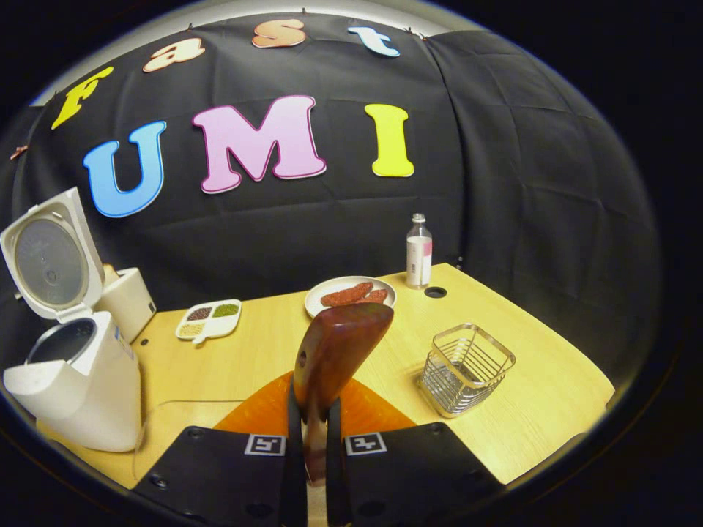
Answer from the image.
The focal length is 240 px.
**Question:** How much more distant from the viewpoint is the white box at 127,299 than the spoon handle at 335,351, in inches? Leave out the unit.
**Answer:** 11.7

**Question:** Who's farther from the camera here, point 392,165 or the small bottle at 419,252?
**Answer:** point 392,165

**Question:** How far into the scene is point 222,135, counting from the camera, in inches? Leave out the unit.
**Answer:** 19.2

